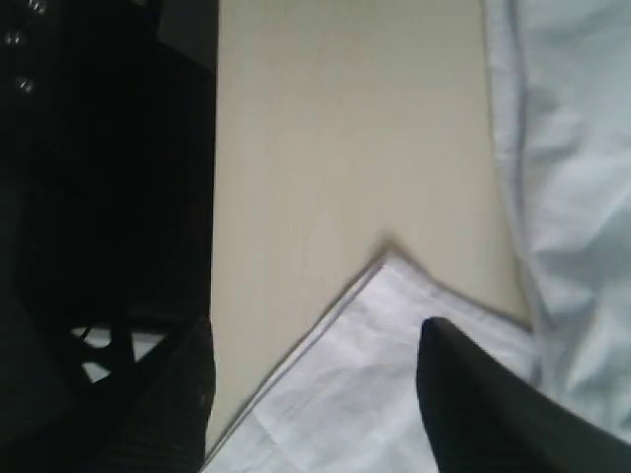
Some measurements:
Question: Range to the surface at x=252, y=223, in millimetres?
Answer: About 268 millimetres from the camera.

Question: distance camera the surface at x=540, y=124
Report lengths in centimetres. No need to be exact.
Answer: The depth is 26 centimetres.

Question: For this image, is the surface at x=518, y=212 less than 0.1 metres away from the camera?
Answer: nope

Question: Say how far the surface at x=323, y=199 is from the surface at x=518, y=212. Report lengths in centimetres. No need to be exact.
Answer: Straight line: 10 centimetres.

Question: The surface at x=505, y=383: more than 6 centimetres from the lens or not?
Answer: yep

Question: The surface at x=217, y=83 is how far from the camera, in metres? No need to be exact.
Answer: 0.29 metres.

